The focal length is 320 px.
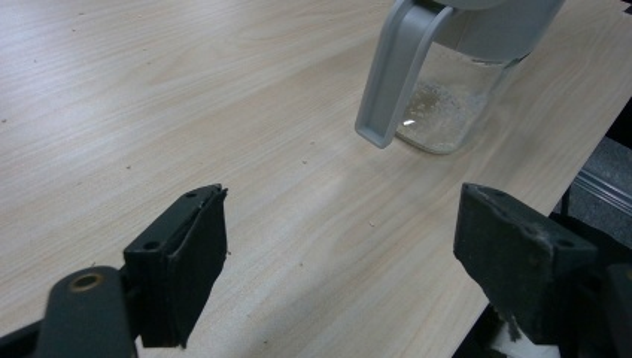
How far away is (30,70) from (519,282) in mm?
300

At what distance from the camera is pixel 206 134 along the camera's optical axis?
0.652ft

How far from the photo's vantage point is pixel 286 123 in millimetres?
212

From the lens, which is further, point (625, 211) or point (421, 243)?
point (625, 211)

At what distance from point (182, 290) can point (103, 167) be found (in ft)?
0.469

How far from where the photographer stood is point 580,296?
2.46 inches

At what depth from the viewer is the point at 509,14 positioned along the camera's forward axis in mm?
137

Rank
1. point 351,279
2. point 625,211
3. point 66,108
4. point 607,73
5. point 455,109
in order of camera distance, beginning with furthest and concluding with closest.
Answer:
point 625,211
point 607,73
point 66,108
point 455,109
point 351,279

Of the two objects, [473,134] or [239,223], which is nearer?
[239,223]

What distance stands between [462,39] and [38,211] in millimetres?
218

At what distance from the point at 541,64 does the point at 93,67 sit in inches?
14.49

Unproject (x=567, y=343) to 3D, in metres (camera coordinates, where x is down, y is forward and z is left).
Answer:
(0.034, 0.066, -0.052)

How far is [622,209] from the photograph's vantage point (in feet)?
3.561

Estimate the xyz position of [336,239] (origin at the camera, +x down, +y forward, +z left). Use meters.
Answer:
(0.030, 0.163, -0.010)

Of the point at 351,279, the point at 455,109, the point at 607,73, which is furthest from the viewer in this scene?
the point at 607,73

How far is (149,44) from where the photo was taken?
254 millimetres

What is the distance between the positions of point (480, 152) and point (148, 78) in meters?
0.233

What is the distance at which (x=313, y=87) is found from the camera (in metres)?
0.238

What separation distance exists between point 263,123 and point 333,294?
11.7 cm

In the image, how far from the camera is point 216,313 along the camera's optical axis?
0.136m

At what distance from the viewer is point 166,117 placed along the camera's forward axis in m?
0.205

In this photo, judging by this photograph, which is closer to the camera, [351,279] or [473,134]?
[351,279]

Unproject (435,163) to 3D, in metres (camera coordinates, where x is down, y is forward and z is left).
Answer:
(-0.010, 0.202, -0.075)
